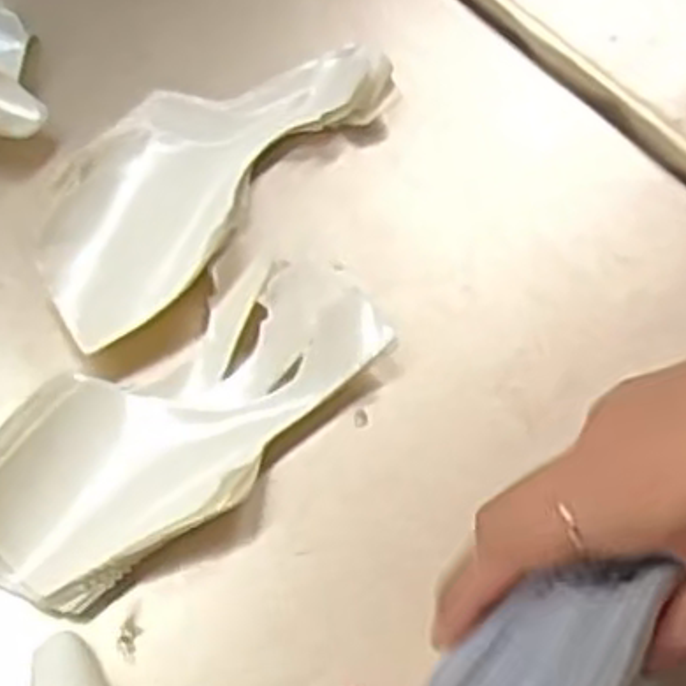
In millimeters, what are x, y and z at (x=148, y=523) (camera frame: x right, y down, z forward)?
(-75, 69, 439)

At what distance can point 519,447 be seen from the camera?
508 mm

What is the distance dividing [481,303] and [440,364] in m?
0.035

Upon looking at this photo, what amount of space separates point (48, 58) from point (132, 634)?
280 mm

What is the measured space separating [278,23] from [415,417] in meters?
0.215

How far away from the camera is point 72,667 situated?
42.1 cm

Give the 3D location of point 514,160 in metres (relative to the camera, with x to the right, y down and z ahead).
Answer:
(0.078, -0.083, 0.564)

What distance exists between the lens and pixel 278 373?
1.601 ft

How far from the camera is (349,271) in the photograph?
1.713 ft

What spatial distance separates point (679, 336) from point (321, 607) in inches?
7.93

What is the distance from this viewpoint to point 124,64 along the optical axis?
56.8 centimetres

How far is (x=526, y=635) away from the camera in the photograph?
1.199 feet

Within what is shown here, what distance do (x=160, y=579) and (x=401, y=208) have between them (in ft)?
0.670

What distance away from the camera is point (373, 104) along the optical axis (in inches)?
21.61

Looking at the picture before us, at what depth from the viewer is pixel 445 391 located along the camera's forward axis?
509 millimetres

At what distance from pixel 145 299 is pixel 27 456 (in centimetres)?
8.1

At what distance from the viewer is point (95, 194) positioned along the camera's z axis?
0.502m

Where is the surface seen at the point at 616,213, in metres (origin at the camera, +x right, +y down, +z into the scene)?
(0.122, -0.057, 0.554)
